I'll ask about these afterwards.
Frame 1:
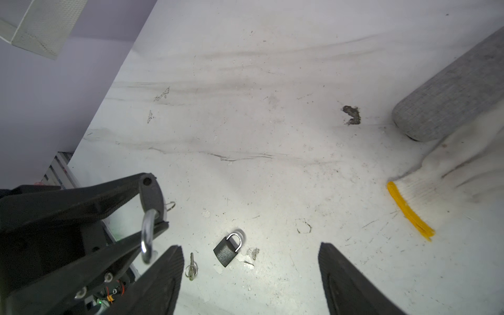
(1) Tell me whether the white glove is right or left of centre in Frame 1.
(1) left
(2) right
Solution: 2
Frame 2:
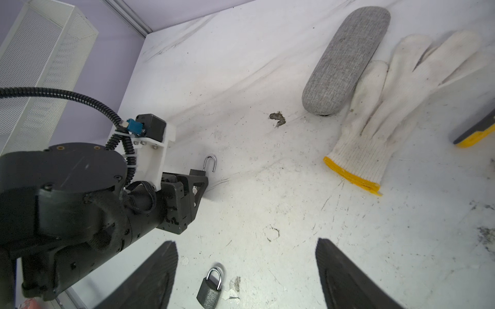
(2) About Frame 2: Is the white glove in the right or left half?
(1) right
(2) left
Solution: 1
